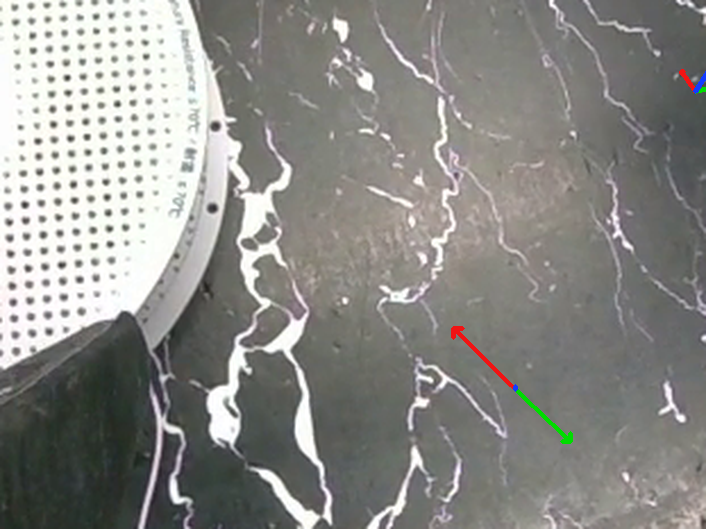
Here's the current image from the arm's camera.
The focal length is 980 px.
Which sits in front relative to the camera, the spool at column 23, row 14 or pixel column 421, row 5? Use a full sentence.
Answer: Comparing the spool at column 23, row 14 and pixel column 421, row 5, the smaller distance from the camera belongs to the spool at column 23, row 14.
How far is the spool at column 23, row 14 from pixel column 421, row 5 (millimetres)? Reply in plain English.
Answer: Straight-line distance, the spool at column 23, row 14 to pixel column 421, row 5: 145 mm.
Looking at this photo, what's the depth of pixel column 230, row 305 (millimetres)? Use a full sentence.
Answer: From the lens, pixel column 230, row 305 is about 353 mm away.
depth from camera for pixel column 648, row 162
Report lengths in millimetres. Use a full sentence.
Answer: Pixel column 648, row 162 appears at a camera distance of 364 mm.
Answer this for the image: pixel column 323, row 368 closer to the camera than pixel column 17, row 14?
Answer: No
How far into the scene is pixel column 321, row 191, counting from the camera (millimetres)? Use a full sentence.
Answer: The picture puts pixel column 321, row 191 at a depth of 359 mm.
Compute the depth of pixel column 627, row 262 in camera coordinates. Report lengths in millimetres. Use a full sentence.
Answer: Judging by eye, pixel column 627, row 262 is 358 mm from the camera.
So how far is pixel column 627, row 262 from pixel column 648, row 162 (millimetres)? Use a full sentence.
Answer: The segment joining pixel column 627, row 262 and pixel column 648, row 162 has a length of 40 mm.
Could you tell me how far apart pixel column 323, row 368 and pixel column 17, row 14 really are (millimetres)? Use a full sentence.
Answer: The segment joining pixel column 323, row 368 and pixel column 17, row 14 has a length of 152 mm.
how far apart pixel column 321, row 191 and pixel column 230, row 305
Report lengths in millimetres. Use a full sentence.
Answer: The direct distance between pixel column 321, row 191 and pixel column 230, row 305 works out to 52 mm.
